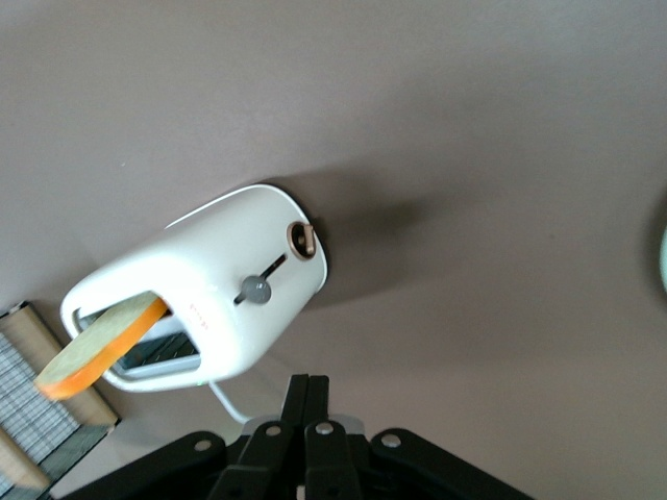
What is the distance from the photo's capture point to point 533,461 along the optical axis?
45.3cm

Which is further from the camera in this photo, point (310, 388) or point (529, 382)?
point (529, 382)

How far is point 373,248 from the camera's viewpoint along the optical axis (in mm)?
405

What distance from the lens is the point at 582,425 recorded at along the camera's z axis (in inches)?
16.00

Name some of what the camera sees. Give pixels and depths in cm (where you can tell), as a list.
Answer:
- toaster [224, 266]: 30.4 cm
- brown ring dial [302, 240]
- grey button [255, 290]: 29.6 cm

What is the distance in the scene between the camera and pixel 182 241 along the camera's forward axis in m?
0.31

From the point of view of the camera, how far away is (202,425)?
697mm

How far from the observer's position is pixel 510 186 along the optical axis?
1.080ft

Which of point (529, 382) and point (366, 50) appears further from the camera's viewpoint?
point (529, 382)

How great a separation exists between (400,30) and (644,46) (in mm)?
163

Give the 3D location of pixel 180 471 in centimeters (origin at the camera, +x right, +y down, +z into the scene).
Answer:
(-3.7, 5.1, 9.2)

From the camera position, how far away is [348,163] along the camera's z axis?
37.3 centimetres

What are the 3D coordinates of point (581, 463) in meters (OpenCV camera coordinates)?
(0.262, 0.229, 0.428)

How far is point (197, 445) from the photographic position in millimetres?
102

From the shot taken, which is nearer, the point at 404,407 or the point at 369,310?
the point at 369,310

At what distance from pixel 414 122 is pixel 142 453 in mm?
893

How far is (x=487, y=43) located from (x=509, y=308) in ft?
0.76

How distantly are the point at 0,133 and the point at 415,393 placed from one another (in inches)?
25.53
